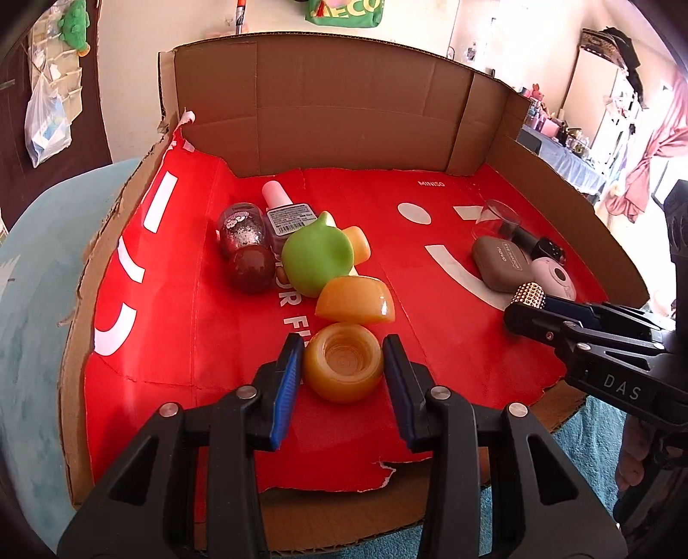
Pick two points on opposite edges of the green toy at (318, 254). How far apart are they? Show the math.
Actual size ~ 3.6 cm
Opposite edges: (288, 277), (345, 235)
Size in the image = sqrt((345 - 288)**2 + (277 - 235)**2) = 71 px
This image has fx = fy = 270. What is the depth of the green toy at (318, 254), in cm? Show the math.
Distance = focal length * actual size / size in the image = 270 * 3.6 / 71 = 13.7 cm
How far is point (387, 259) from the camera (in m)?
0.176
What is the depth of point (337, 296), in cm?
11.4
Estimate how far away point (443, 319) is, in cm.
15.0
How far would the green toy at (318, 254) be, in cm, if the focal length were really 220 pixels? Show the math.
Distance = focal length * actual size / size in the image = 220 * 3.6 / 71 = 11.2 cm
